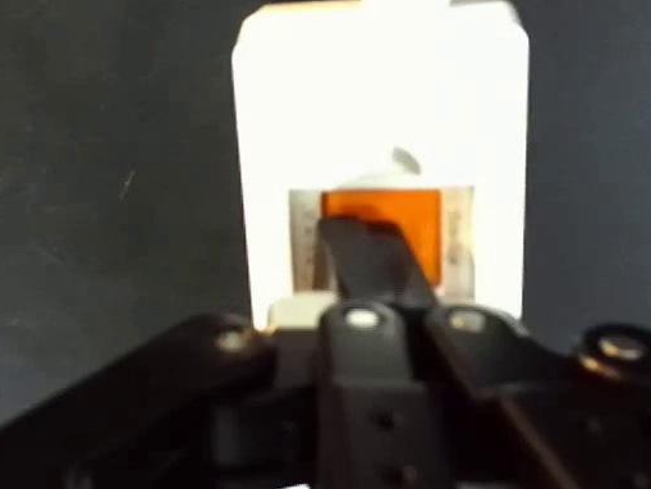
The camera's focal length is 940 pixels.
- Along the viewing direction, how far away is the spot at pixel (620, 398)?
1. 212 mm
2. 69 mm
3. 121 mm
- 3
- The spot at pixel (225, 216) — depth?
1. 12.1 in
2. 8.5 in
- 2
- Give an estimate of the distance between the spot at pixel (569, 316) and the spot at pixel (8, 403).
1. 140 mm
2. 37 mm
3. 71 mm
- 1
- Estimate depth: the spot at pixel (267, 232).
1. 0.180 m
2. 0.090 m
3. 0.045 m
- 1
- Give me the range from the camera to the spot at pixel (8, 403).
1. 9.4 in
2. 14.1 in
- 1
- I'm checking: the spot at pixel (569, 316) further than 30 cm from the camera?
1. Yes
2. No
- 2
